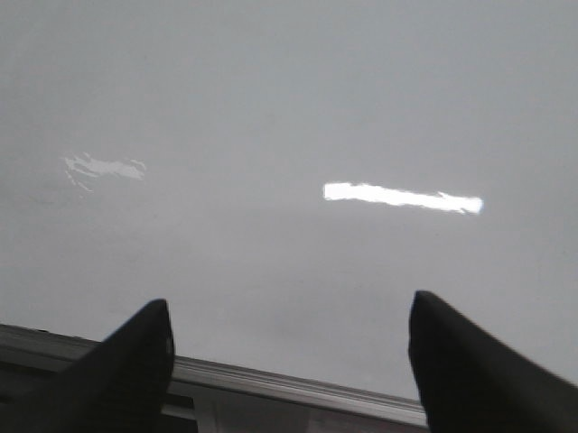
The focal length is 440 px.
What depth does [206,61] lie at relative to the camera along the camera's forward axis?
36.2 centimetres

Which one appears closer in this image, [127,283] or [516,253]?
[516,253]

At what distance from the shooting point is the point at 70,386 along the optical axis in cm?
7.4

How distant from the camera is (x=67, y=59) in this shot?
1.259 ft

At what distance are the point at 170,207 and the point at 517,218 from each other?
26.9 centimetres

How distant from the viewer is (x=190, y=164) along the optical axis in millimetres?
365

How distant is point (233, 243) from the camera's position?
35.9cm

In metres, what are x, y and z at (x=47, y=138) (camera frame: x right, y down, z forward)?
(-0.213, -0.060, 0.387)

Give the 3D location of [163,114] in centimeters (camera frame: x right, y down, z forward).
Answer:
(-10.8, -7.7, 36.9)

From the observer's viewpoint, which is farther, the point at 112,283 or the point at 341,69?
the point at 112,283

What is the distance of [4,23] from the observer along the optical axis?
394mm

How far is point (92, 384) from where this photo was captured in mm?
75

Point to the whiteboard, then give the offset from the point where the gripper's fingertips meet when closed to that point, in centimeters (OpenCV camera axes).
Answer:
(272, 118), offset (-1.7, -10.3, 23.6)

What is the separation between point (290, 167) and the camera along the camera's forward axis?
13.83 inches

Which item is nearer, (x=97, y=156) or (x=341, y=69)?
(x=341, y=69)

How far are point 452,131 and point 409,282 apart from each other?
118mm

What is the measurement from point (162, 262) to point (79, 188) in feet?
0.32

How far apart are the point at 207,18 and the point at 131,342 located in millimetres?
329
